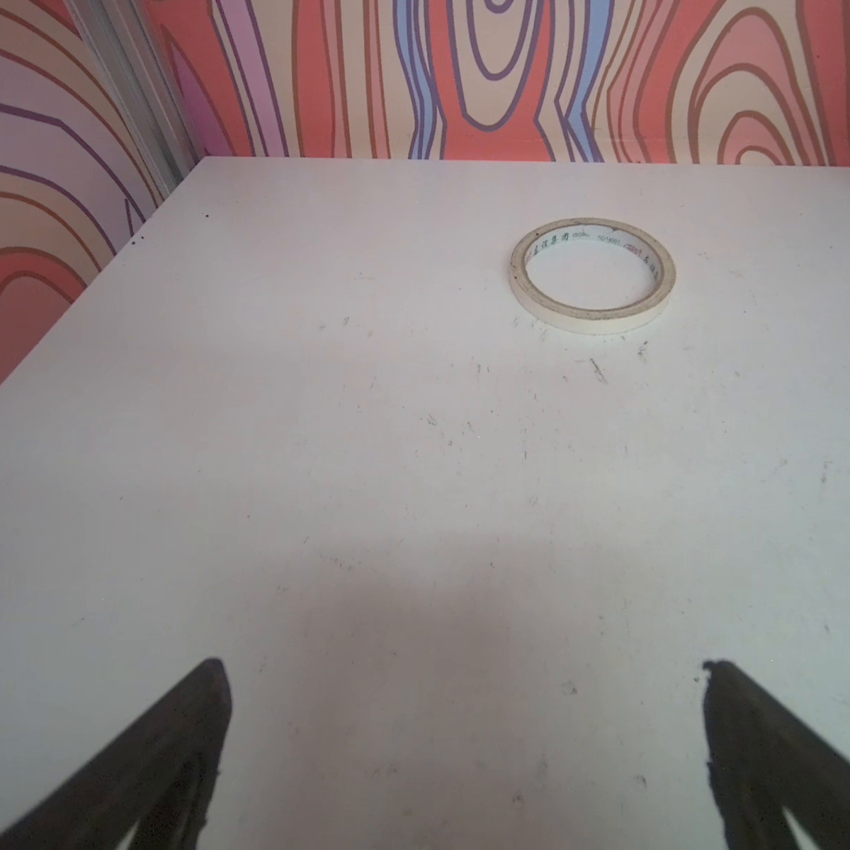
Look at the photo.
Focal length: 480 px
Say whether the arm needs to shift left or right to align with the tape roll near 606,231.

Right.

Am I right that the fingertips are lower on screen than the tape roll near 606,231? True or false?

True.

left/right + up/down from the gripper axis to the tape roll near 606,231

9.1 centimetres right, 5.1 centimetres up.

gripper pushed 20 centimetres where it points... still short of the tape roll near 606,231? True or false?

True.

